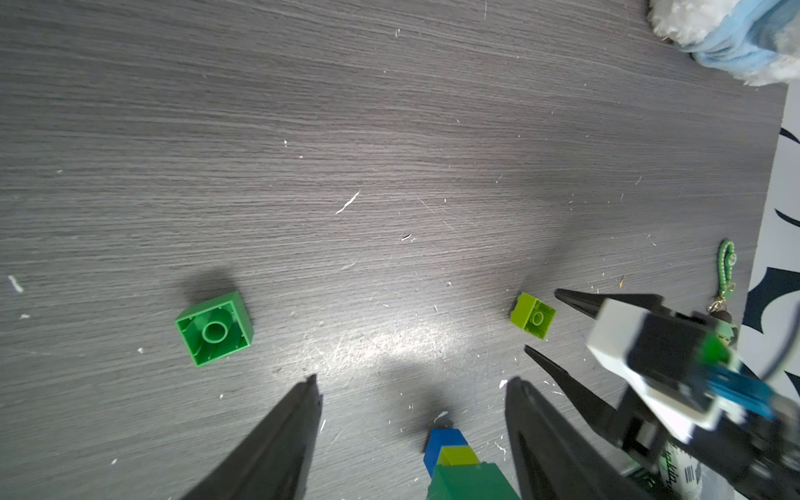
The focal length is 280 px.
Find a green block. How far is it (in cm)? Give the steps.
Location: (215, 327)
Edge pixels: (204, 301), (226, 354)
Size in the image = sqrt((226 - 204)^2 + (354 - 301)^2) = 57 px
Real size: about 3.4 cm
Depth = focal length * real size / size in the image = 280 * 3.4 / 57 = 16.7 cm
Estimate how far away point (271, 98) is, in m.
0.185
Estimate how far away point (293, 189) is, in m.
0.198
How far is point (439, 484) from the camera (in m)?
0.220
